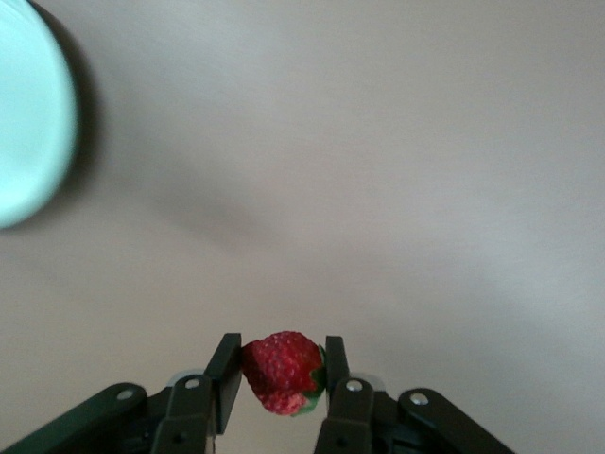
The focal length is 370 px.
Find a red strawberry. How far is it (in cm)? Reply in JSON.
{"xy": [280, 371], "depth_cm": 13.7}
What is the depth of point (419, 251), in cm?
29.4
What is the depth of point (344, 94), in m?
0.276
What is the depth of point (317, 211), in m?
0.294
